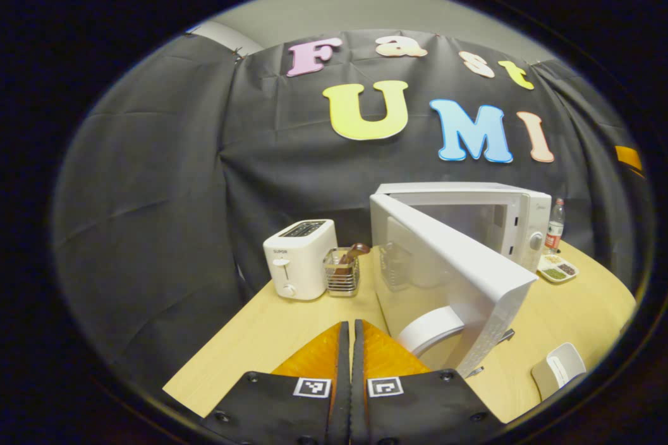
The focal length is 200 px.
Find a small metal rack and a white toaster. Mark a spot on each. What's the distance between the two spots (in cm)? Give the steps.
Small metal rack: pixel (341, 274), depth ~ 50.2 cm
White toaster: pixel (299, 245), depth ~ 44.7 cm
Gap in the image plane ~ 12.6 cm
Depth gap = 50.2 - 44.7 = 5.5 cm
Distance = sqrt(gap in the image plane**2 + depth gap**2) = sqrt(12.6**2 + 5.5**2) = 13.7 cm
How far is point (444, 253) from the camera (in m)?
0.130
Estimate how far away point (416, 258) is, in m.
0.185
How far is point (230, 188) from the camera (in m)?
0.760
